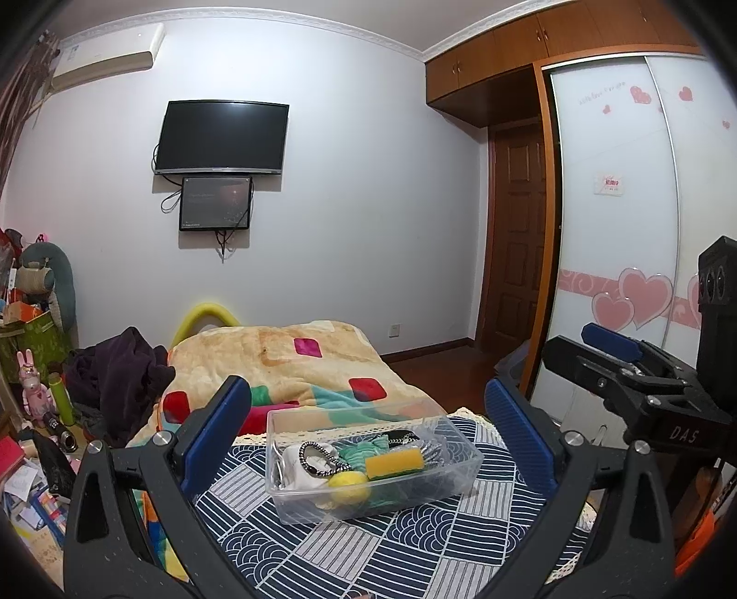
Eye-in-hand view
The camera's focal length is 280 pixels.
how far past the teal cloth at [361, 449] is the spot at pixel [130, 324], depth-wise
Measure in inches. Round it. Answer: 33 in
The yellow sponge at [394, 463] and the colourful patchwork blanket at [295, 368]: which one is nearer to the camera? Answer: the yellow sponge
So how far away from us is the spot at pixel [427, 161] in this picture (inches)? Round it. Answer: 76 in
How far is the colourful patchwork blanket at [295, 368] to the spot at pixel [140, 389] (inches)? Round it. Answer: 17 in
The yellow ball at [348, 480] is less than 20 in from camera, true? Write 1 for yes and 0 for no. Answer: 1
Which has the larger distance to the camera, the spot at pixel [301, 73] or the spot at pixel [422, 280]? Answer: the spot at pixel [422, 280]
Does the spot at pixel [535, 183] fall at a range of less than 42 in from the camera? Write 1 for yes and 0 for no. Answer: 0
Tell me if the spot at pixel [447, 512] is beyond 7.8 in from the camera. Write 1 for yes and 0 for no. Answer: 1
